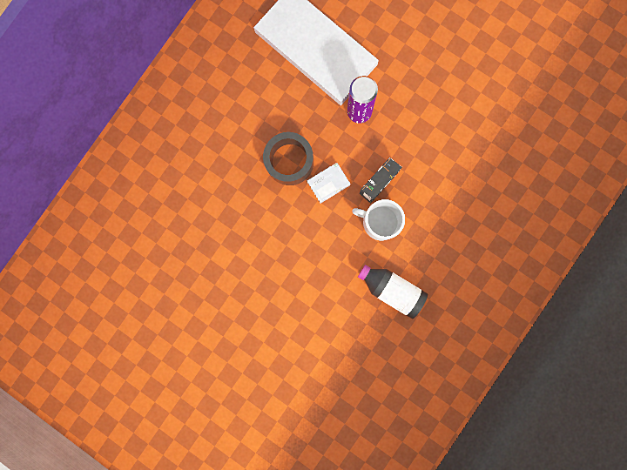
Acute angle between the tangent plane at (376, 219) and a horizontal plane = 0 deg
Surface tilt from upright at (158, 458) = 90 deg
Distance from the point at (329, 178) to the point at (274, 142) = 5.4 inches
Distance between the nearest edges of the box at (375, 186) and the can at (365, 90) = 3.9 inches
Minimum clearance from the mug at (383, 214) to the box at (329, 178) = 2.1 inches
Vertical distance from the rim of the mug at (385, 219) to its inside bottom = 2.6 inches
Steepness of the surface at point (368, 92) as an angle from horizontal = 1 deg
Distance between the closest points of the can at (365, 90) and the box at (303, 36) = 0.5 inches
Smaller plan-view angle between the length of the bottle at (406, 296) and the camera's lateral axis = 31 deg
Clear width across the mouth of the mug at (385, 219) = 2.7 inches
